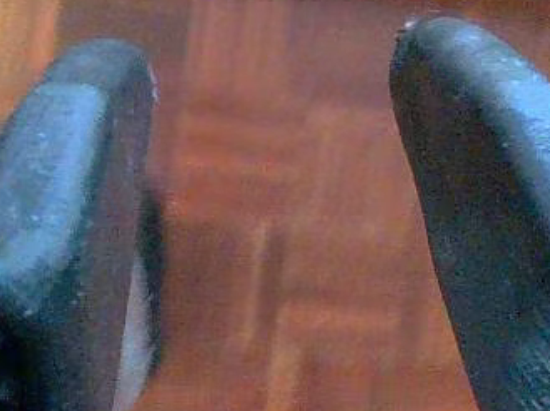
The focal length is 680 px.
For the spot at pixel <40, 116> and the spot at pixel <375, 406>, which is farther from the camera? the spot at pixel <375, 406>
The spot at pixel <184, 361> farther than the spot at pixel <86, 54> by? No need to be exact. 66cm
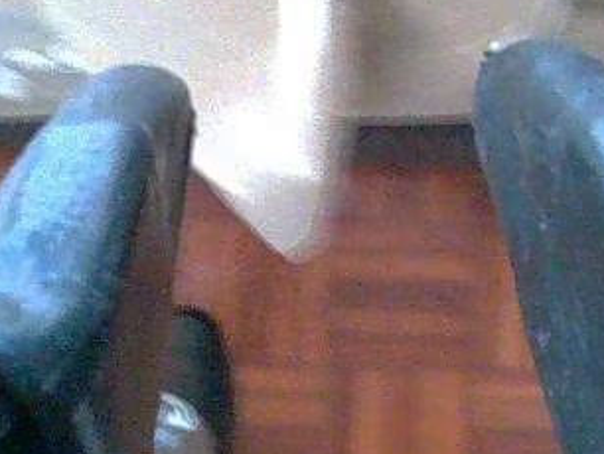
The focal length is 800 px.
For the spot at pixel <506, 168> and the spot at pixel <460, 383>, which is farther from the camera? the spot at pixel <460, 383>
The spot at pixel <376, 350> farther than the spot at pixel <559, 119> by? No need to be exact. 61cm
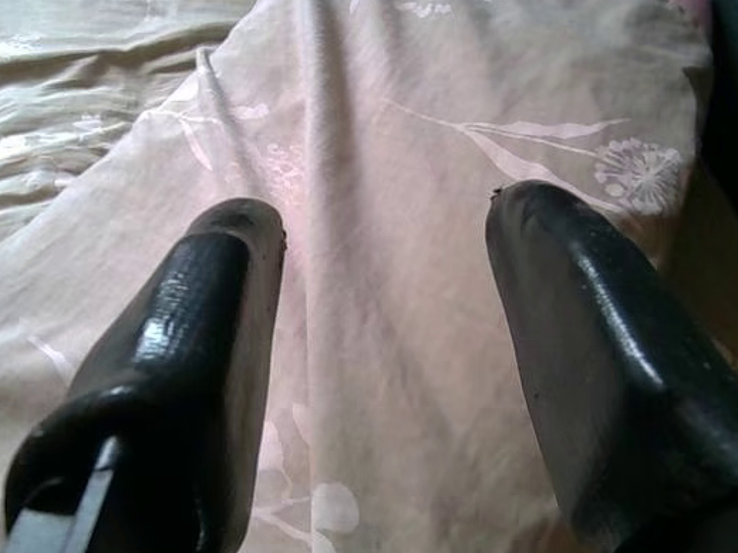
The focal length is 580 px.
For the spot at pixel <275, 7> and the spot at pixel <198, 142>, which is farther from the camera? the spot at pixel <275, 7>
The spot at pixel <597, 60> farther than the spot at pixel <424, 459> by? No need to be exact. 15cm
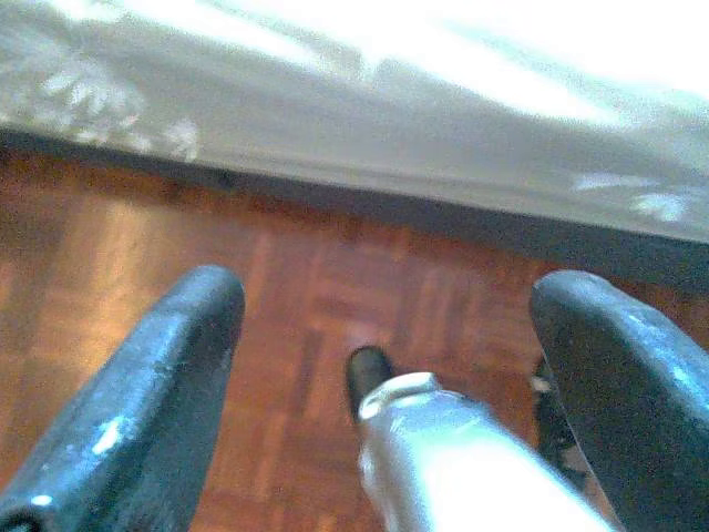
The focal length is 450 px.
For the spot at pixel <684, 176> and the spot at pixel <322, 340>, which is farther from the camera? the spot at pixel <322, 340>
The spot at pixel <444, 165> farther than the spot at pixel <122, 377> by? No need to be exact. 29cm
